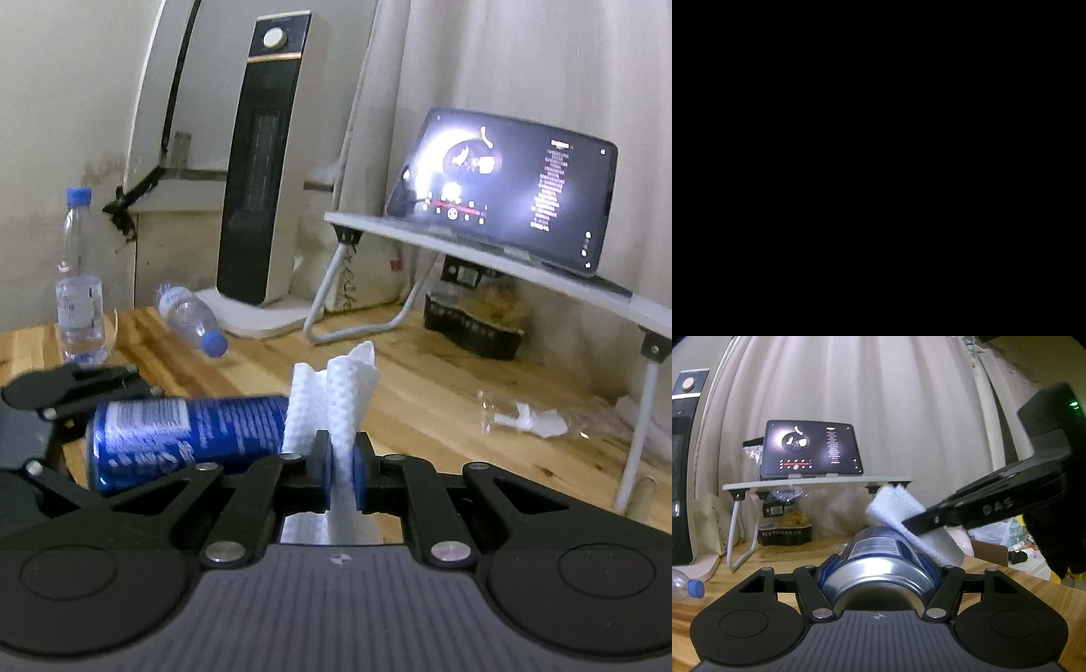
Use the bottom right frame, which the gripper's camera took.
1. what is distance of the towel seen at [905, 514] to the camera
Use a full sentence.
The camera sees the towel seen at [905, 514] at a depth of 0.179 m.
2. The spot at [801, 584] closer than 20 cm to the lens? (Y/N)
Y
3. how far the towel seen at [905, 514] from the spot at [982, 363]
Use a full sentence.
The spot at [982, 363] lies at a distance from the towel seen at [905, 514] of about 1.708 m.
